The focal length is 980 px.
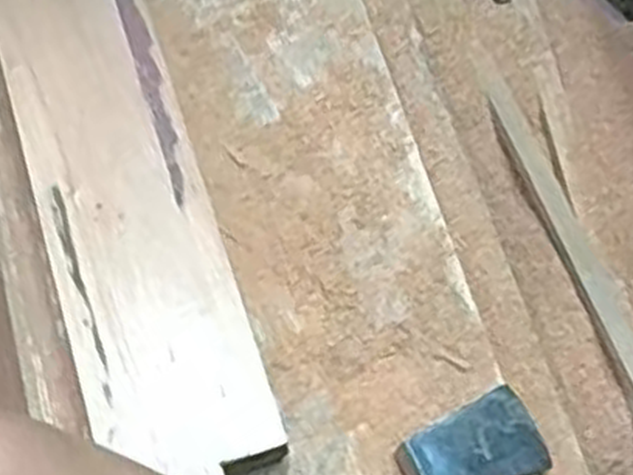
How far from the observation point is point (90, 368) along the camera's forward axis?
74.5 centimetres

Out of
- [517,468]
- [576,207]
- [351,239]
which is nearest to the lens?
[517,468]

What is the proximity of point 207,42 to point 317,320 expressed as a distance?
29.3 centimetres

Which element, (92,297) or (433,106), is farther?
(433,106)

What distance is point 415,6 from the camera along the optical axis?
97.5cm

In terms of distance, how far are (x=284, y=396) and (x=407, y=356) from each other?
106 millimetres

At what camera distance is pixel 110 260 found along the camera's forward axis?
0.780 m

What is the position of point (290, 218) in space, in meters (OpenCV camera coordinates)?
(-0.022, -0.017, 0.850)

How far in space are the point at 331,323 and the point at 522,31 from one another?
1.337 feet

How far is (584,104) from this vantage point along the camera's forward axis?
1000mm

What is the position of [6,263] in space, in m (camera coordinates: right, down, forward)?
(-0.268, 0.022, 0.836)

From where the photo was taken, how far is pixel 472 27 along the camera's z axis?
39.53 inches

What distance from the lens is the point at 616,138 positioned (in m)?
0.985

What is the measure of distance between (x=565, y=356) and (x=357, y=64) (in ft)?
1.082

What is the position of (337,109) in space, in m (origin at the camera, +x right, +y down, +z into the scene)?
(0.019, -0.115, 0.893)

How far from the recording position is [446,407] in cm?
78.7

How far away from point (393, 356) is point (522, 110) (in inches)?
12.65

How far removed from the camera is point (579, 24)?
41.63 inches

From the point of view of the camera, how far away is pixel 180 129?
0.828 meters

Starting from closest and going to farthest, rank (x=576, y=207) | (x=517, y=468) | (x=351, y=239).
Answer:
(x=517, y=468) → (x=351, y=239) → (x=576, y=207)

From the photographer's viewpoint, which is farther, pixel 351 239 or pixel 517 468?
pixel 351 239

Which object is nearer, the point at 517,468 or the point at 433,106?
the point at 517,468

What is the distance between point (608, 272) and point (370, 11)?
331mm
